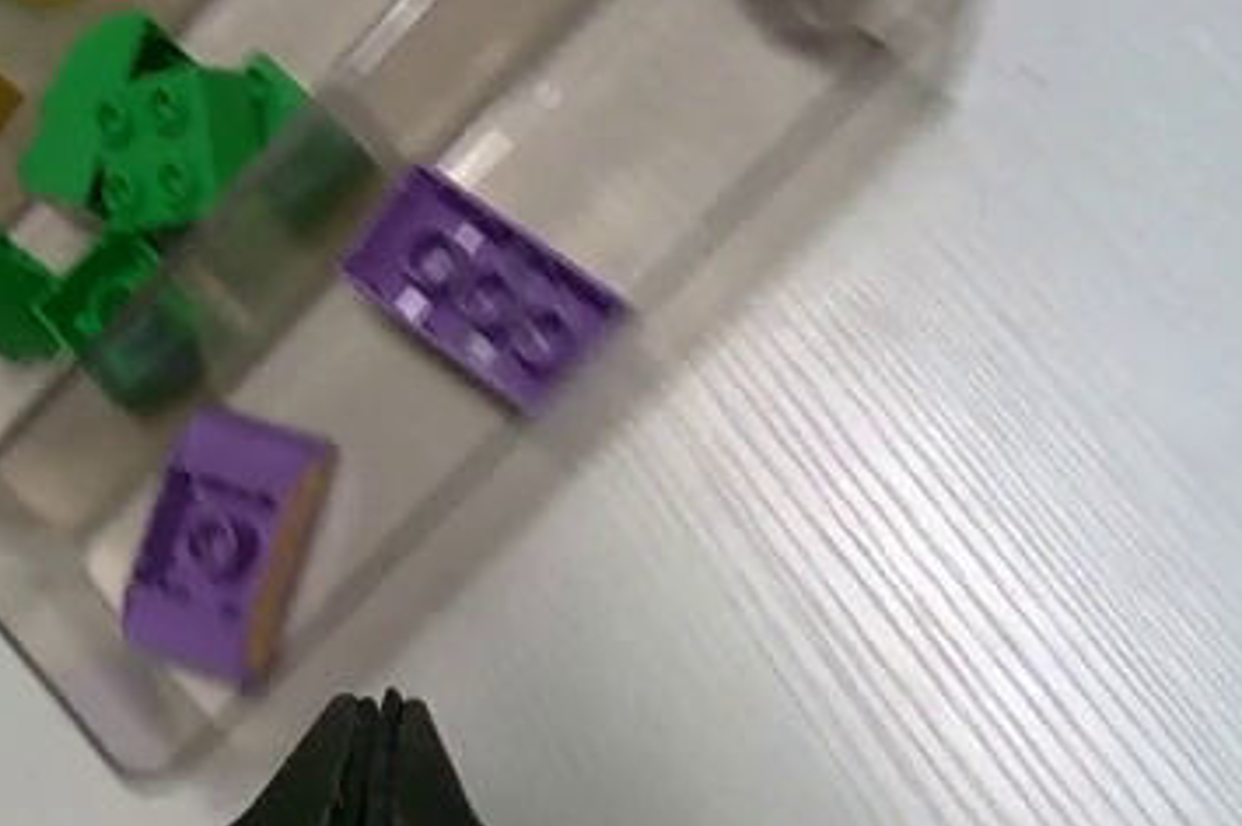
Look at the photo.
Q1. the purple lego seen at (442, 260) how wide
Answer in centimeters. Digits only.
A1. 3.2

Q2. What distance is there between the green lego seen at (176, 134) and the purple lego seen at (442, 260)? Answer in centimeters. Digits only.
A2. 6.5

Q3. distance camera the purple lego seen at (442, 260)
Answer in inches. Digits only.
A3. 12.2

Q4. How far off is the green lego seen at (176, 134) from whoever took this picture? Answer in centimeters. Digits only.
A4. 30.5

